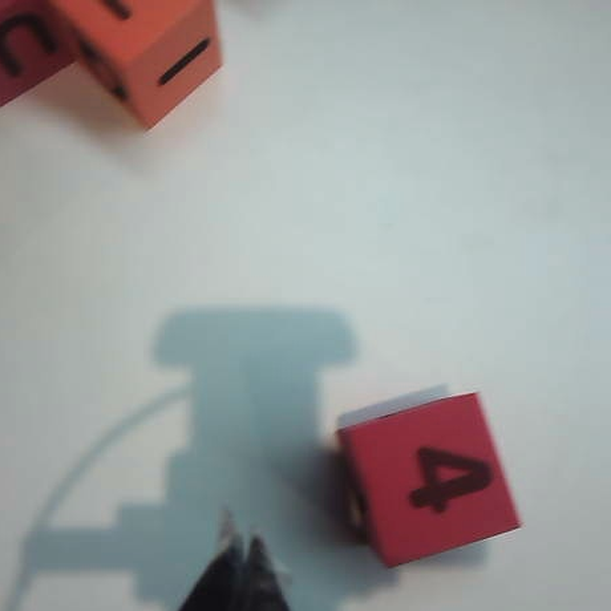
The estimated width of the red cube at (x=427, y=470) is 5 centimeters.
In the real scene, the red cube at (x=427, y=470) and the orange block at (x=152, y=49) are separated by 20 centimeters, point to point.
